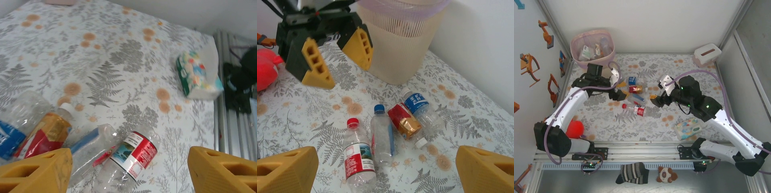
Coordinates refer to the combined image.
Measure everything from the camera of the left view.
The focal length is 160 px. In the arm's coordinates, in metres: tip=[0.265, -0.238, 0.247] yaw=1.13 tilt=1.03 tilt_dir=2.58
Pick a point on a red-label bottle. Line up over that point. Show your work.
Red-label bottle: at (135, 155)
Going straight down, the gripper lands at: (106, 184)
Error right in the picture ≈ 0.042 m
Error up in the picture ≈ 0.041 m
Picture right, in the arm's axes = (cos(yaw), sin(yaw)) = (cos(1.13), sin(1.13)) = (0.427, 0.904)
Picture up, in the arm's axes = (-sin(yaw), cos(yaw)) = (-0.904, 0.427)
Move = error right · picture right + error up · picture up = 0.042 · (0.427, 0.904) + 0.041 · (-0.904, 0.427) = (-0.019, 0.055) m
Target = tip + move = (0.265, -0.238) + (-0.019, 0.055) = (0.246, -0.183) m
Distance to move = √((-0.019)² + 0.055²) = 0.058 m
Lined up before moving (within 0.02 m)? 0.058 ≥ 0.02, so no
